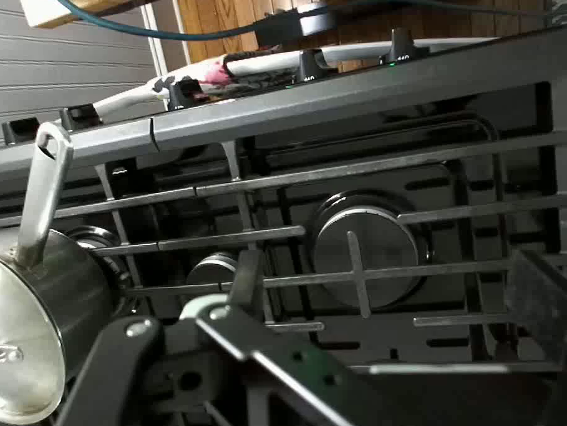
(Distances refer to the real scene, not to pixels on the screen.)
Please give distance of the spot at [38, 101] from the spot at [232, 135]. Use a full sentence.
The segment joining the spot at [38, 101] and the spot at [232, 135] has a length of 0.723 m.
What distance is the spot at [299, 174] from the camera at? Use a full sentence.
The camera is separated from the spot at [299, 174] by 0.418 m.
does the camera sit more than 0.08 m from the spot at [526, 258]
Answer yes or no.
yes
Work out whether the spot at [232, 135] or the spot at [125, 339] is the more distant one. Use a full sentence.
For the spot at [232, 135] versus the spot at [125, 339], the deeper object is the spot at [232, 135].
what's the real distance the spot at [125, 339] to the spot at [526, 258]
Reply in plain English.
Straight-line distance, the spot at [125, 339] to the spot at [526, 258]: 0.121 m.
Give me the depth of the spot at [536, 311]. Use a full sentence.
Measured from the camera, the spot at [536, 311] is 0.137 m away.
